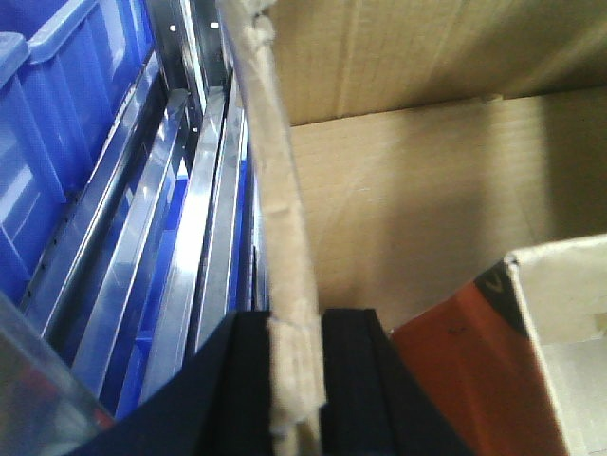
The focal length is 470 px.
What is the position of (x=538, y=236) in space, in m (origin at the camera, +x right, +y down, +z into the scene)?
(0.151, 0.018, 0.291)

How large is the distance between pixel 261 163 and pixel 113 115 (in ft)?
1.92

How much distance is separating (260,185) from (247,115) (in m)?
0.02

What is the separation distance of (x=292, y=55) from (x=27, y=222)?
325 mm

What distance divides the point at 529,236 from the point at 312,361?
255 millimetres

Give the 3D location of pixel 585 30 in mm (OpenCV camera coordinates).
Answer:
(169, -101, 271)

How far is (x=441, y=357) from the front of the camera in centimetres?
19.4

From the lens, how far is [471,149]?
31.9cm

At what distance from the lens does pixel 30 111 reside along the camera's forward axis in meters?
0.41

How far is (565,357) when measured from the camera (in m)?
0.25

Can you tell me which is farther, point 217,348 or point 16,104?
point 16,104

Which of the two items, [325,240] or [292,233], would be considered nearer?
[292,233]

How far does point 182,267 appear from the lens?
0.43m

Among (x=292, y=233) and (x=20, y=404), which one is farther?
(x=20, y=404)

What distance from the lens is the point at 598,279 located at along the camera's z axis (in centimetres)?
16.3

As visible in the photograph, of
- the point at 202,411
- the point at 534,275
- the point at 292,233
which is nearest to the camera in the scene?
the point at 202,411

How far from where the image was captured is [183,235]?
0.46 metres

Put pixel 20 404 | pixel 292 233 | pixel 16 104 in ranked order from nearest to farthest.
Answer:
pixel 292 233 → pixel 20 404 → pixel 16 104

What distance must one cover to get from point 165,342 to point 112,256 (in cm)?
13.7

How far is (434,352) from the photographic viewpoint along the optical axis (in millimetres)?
199

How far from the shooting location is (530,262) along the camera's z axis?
0.14 metres

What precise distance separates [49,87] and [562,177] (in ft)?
1.42

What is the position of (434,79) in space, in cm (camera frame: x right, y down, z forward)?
(9.1, -8.2, 30.1)
